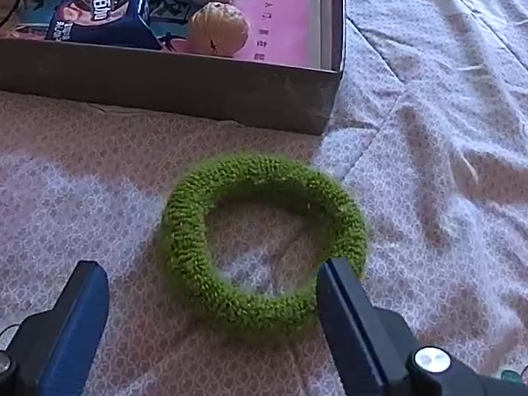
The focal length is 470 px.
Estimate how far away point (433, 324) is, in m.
0.153
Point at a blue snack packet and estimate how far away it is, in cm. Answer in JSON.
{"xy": [103, 12], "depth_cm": 23.8}
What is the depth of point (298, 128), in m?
0.226
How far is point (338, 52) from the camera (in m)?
0.219
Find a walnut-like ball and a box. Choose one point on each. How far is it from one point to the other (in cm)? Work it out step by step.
Walnut-like ball: at (218, 29), depth ≈ 23.0 cm
Box: at (252, 92), depth ≈ 21.5 cm
Gap across the image ≈ 3.7 cm
Depth gap = 23.0 − 21.5 = 1.5 cm
Distance = √(gap across the image² + depth gap²) = √(3.7² + 1.5²) = 4.0 cm
